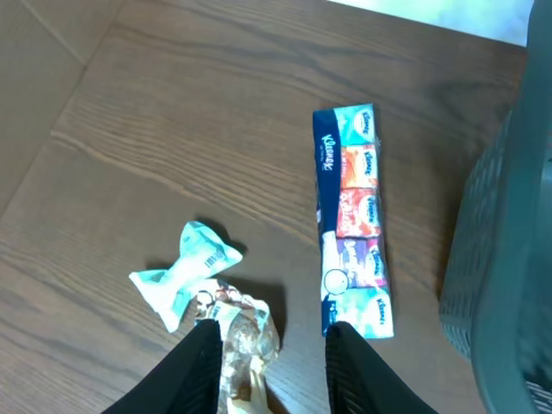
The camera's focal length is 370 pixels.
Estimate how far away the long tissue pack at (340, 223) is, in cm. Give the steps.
Physical size ≈ 6.8 cm
Opposite edges: (319, 225), (381, 220)
Size in pixels = sqrt((381 - 319)^2 + (225 - 220)^2) = 62 px
Distance = focal length * physical size / size in pixels = 370 * 6.8 / 62 = 40.6 cm
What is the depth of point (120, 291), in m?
0.50
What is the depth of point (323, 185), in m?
0.43
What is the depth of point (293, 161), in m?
0.51
